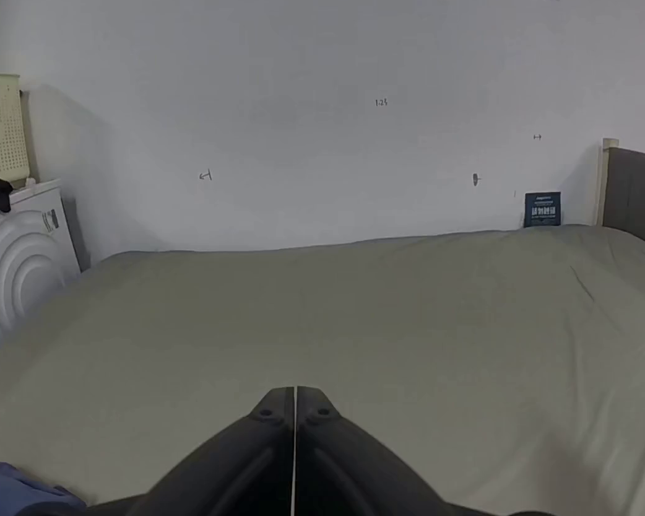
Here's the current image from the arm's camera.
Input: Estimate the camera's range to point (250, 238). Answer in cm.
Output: 127.1
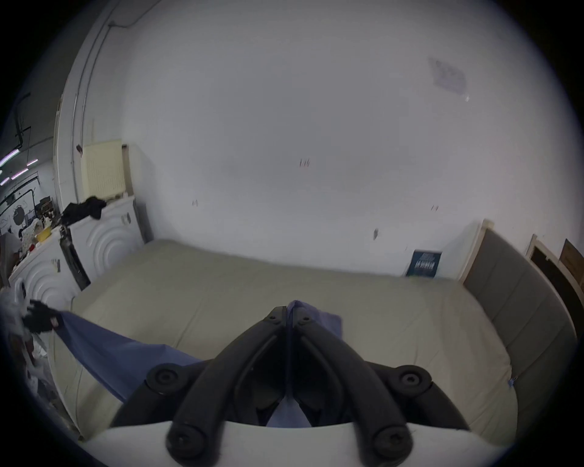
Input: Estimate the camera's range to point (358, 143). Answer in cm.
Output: 59.1
